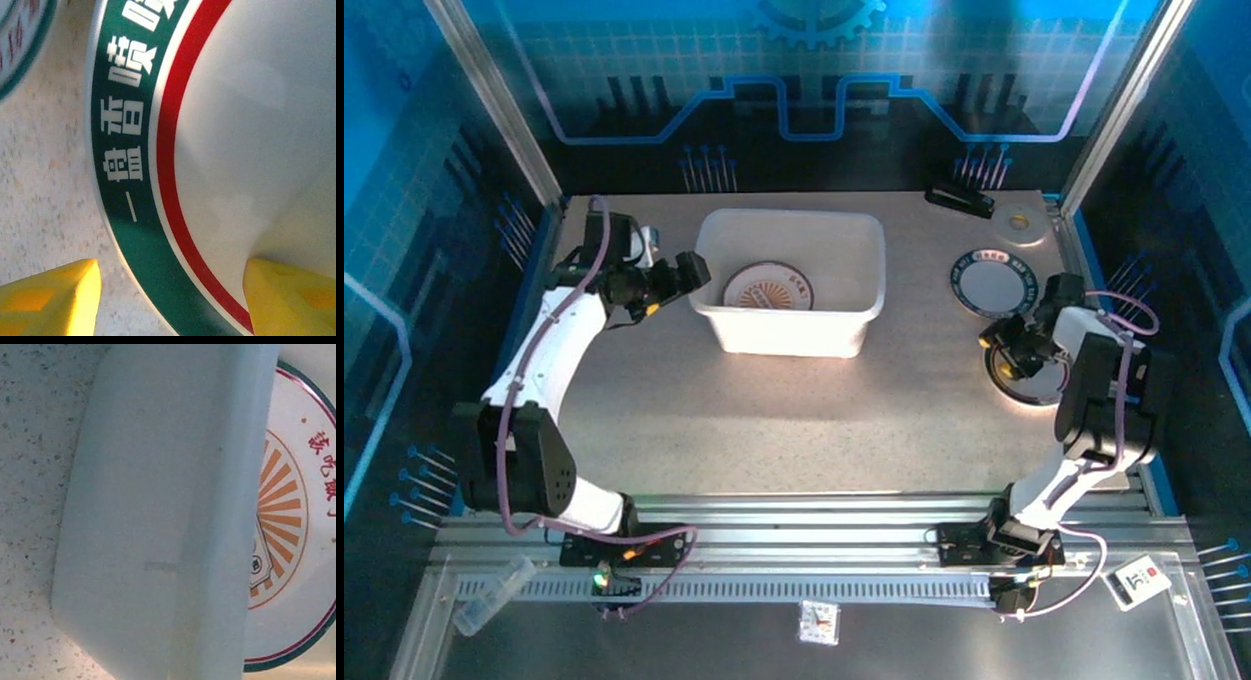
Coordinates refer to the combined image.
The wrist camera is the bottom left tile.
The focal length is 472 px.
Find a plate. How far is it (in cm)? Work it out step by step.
Pixel: (312, 520)
Edges: (297, 656), (323, 395)
Apparent span = sqrt((323 - 297)^2 + (656 - 395)^2) = 262 px
Real span: about 16.3 cm
Distance from the camera = focal length * real span / apparent span = 472 * 16.3 / 262 = 29.4 cm
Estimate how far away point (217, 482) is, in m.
0.10
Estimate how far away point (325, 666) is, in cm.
37.0
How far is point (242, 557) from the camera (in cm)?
10.2
